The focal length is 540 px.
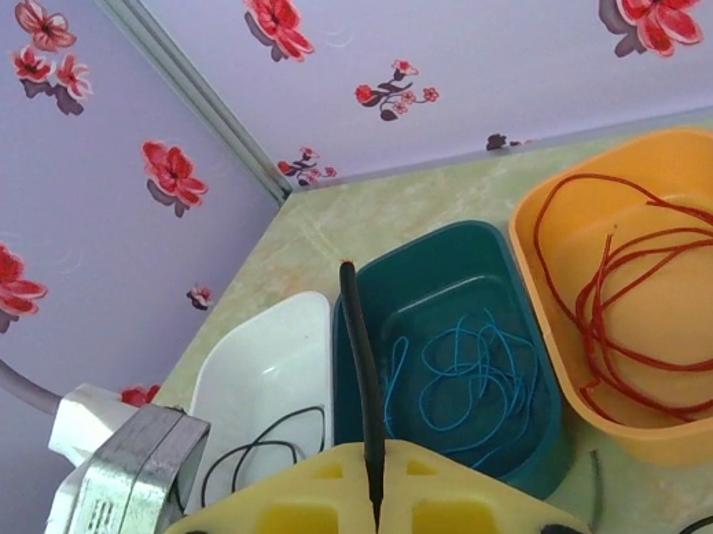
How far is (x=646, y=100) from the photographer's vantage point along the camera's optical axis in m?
0.54

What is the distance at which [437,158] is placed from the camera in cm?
72.4

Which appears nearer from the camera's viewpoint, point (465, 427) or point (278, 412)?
point (465, 427)

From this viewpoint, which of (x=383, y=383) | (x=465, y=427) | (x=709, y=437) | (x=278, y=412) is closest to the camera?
(x=709, y=437)

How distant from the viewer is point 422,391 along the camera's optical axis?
450mm

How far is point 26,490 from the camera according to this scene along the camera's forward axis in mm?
647

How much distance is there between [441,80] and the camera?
62.7cm

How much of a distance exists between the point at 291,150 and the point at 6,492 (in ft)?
1.93

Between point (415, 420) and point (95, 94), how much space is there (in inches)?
23.77

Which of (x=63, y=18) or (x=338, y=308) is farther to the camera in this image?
(x=63, y=18)

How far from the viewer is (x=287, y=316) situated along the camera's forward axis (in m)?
0.55

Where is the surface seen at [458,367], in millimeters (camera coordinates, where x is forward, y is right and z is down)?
(447, 85, 84)

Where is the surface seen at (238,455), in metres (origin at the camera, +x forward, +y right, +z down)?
(0.511, -0.112, 0.179)

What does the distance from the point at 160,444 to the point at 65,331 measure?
60.9 cm

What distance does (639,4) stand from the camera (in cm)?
47.1

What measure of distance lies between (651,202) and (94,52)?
69.8cm

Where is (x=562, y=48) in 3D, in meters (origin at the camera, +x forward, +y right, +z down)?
(0.533, 0.209, -0.221)

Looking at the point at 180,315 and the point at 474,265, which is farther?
the point at 180,315

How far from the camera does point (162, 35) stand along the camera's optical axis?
2.488 ft

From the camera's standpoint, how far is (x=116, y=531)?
0.484 feet

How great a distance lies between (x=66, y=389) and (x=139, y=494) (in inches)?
24.61

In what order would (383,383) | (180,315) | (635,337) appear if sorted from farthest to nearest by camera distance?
1. (180,315)
2. (383,383)
3. (635,337)

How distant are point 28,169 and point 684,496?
0.73m
